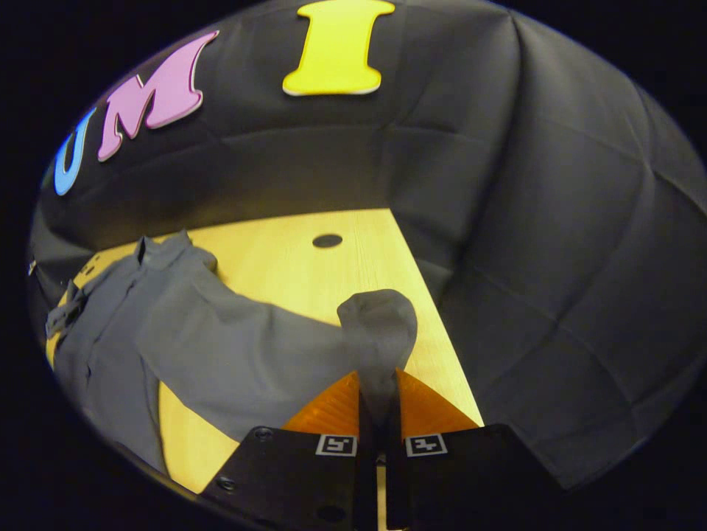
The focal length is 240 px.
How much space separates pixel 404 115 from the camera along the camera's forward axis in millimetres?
334

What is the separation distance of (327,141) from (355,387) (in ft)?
1.383

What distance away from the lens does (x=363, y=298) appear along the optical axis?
10.12 inches

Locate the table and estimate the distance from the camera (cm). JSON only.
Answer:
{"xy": [283, 265], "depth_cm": 35.4}

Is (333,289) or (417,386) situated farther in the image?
(333,289)

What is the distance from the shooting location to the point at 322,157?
0.398 m

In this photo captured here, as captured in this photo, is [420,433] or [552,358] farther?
[552,358]

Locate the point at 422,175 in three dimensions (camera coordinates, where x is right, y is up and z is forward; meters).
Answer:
(0.135, 0.206, 0.430)

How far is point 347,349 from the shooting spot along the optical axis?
7.87 inches

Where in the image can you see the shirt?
(143, 324)

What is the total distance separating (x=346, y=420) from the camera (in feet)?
0.265

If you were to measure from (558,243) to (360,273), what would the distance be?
33.0cm

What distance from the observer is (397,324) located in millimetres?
224

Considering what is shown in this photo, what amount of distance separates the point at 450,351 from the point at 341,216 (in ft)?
1.211

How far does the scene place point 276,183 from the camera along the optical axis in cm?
43.2

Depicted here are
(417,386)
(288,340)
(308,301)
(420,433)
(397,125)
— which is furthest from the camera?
(397,125)

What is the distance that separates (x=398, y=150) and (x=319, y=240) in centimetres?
24.4

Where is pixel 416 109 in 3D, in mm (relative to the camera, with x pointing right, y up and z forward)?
(104, 318, 324)

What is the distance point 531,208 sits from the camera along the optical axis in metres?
0.305
